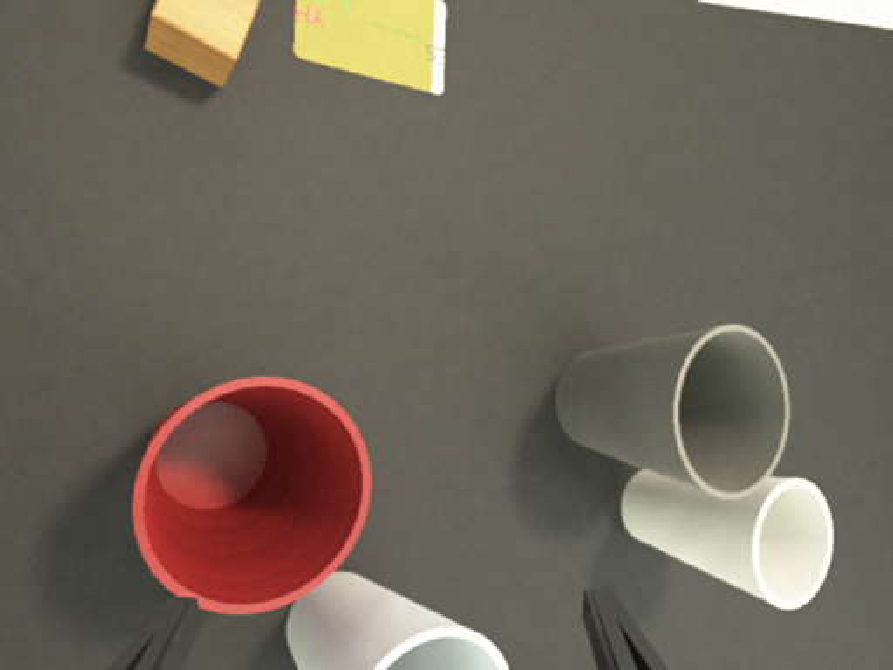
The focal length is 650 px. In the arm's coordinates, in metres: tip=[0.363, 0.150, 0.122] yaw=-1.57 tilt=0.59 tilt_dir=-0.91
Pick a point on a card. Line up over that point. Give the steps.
Card: pixel (375, 39)
Spot straight below the gripper: (218, 464)
Offset right in the picture ≈ 0.085 m
Offset up in the picture ≈ 0.220 m
Picture right, in the arm's axes = (cos(yaw), sin(yaw)) = (cos(-1.57), sin(-1.57)) = (0.001, -1.000)
Picture up, in the arm's axes = (-sin(yaw), cos(yaw)) = (1.000, 0.001)
Move = offset right · picture right + offset up · picture up = 0.085 · (0.001, -1.000) + 0.220 · (1.000, 0.001) = (0.220, -0.085) m
New position = tip + move = (0.363, 0.150) + (0.220, -0.085) = (0.583, 0.065) m
Length of the move = √(0.220² + (-0.085)²) = 0.236 m
Lined up before the move (within 0.02 m)? 0.236 ≥ 0.02, so no
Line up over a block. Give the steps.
Block: pixel (201, 34)
Spot straight below the gripper: (218, 464)
Offset right in the picture ≈ -0.010 m
Offset up in the picture ≈ 0.187 m
Picture right, in the arm's axes = (cos(yaw), sin(yaw)) = (cos(-1.57), sin(-1.57)) = (0.001, -1.000)
Picture up, in the arm's axes = (-sin(yaw), cos(yaw)) = (1.000, 0.001)
Move = offset right · picture right + offset up · picture up = -0.010 · (0.001, -1.000) + 0.187 · (1.000, 0.001) = (0.187, 0.010) m
New position = tip + move = (0.363, 0.150) + (0.187, 0.010) = (0.550, 0.160) m
Length of the move = √(0.187² + 0.010²) = 0.187 m
Lined up before the move (within 0.02 m)? 0.187 ≥ 0.02, so no
